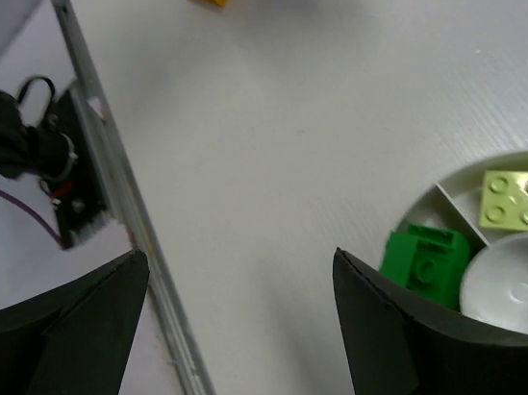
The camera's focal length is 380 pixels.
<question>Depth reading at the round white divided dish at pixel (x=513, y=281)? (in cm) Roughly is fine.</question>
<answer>From the lens, the round white divided dish at pixel (x=513, y=281) is about 24 cm away.</answer>
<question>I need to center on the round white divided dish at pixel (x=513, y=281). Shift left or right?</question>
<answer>Relative to the end effector, the round white divided dish at pixel (x=513, y=281) falls on the right.</answer>
